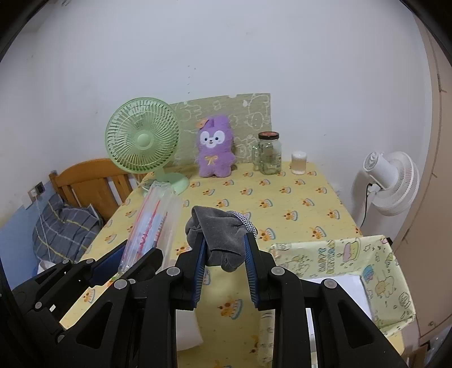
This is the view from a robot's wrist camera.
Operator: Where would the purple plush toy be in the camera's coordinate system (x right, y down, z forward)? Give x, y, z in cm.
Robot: (-3.1, -12.4, 59.0)
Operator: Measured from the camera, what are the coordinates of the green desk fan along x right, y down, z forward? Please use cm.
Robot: (-21.0, -15.7, 38.8)
